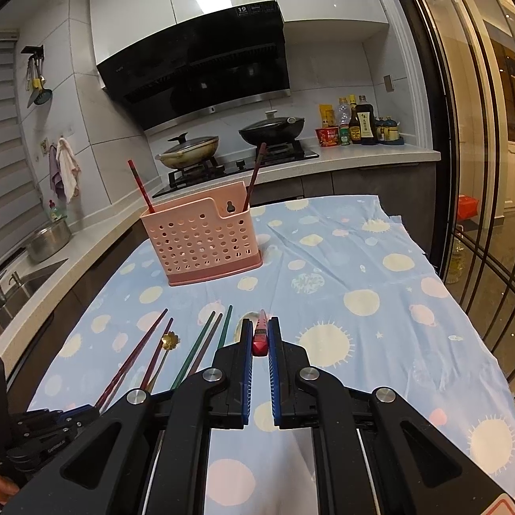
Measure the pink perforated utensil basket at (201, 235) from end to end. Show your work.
Real span ≈ 15.7 cm
Endpoints: (191, 194), (212, 279)
Apparent span = √((212 - 191)² + (279 - 194)²) = 88 px
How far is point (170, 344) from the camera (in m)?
0.312
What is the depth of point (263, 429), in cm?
19.6
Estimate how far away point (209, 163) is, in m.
1.222
